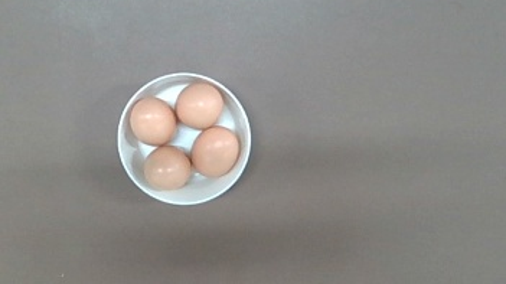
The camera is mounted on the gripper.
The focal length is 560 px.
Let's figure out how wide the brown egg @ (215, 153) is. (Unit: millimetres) Something like 41 mm.
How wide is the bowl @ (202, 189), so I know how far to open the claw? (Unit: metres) My estimate is 0.120 m.
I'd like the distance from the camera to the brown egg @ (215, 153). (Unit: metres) About 0.495 m.
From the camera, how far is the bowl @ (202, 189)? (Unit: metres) 0.517 m from the camera.
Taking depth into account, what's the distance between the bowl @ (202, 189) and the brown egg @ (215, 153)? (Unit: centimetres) Straight line: 4.1 cm.
